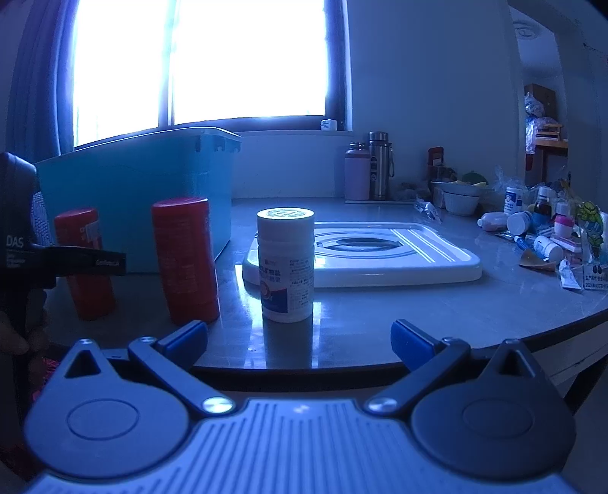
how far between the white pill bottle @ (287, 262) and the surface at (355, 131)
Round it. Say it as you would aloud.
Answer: Thirty-three inches
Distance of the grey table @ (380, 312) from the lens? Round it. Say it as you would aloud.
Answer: Ten inches
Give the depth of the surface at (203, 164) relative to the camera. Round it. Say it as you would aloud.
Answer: Twelve inches
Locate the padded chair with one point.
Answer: Padded chair not found
